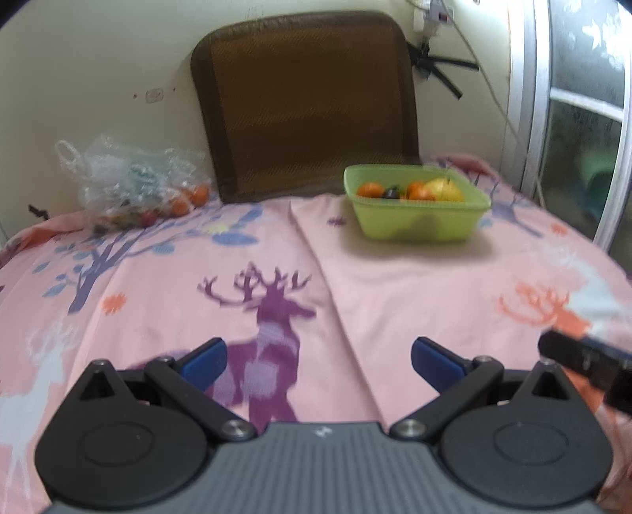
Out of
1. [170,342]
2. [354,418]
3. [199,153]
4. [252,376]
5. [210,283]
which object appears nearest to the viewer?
[354,418]

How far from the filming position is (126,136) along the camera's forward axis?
0.401m

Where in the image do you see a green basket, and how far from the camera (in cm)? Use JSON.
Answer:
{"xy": [418, 225], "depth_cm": 29.9}

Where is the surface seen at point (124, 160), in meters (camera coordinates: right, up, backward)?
(-0.342, 0.190, -0.396)

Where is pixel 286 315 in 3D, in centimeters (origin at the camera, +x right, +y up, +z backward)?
(-2.9, -3.5, -23.0)

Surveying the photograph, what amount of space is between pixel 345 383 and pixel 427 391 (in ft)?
0.177

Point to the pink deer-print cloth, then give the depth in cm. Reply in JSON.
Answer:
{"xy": [395, 297], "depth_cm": 24.2}

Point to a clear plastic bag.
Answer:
(130, 185)

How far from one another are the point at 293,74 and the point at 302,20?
0.345ft

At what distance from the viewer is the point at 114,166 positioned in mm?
375

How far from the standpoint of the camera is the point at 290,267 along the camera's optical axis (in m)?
0.286

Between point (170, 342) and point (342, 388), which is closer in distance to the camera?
point (342, 388)

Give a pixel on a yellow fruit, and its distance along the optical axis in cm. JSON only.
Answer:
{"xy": [446, 189], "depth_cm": 31.3}

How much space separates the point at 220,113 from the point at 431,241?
39.1cm

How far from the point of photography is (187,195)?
439 millimetres

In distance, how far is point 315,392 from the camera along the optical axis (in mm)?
174

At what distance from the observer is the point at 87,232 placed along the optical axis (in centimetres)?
39.1

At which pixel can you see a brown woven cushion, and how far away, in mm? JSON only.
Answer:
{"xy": [304, 103], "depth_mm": 437}

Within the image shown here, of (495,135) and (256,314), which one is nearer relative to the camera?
(256,314)

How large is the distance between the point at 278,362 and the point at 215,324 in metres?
0.067

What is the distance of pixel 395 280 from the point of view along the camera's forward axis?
0.858ft

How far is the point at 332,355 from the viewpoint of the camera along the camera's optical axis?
19.6 cm
